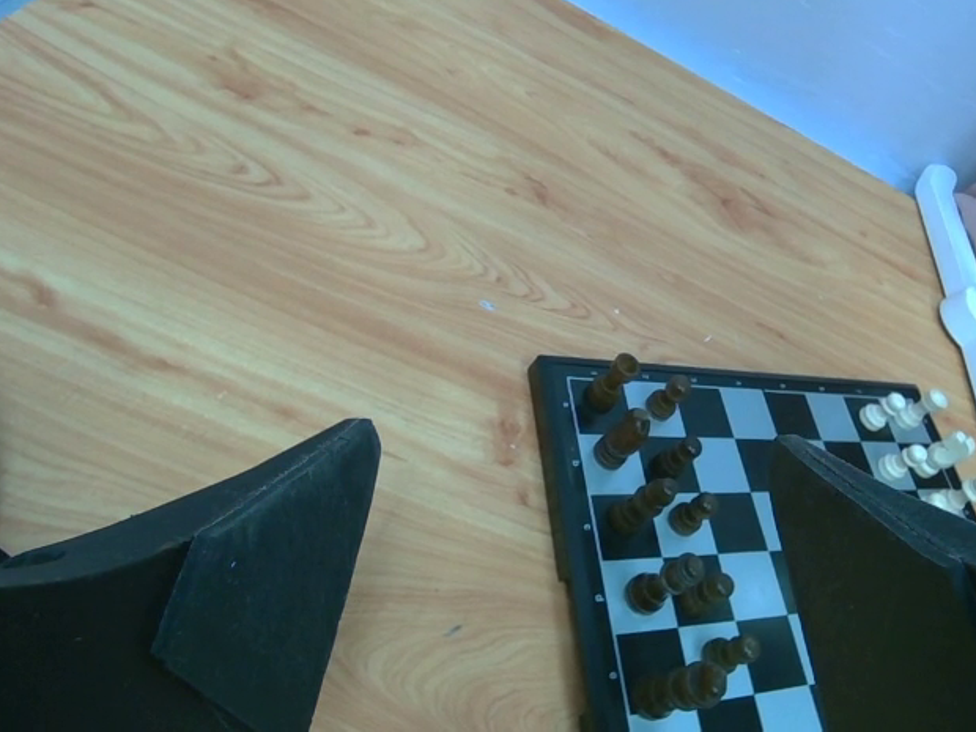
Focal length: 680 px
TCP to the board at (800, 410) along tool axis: 16.0cm
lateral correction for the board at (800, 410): right 13.4cm
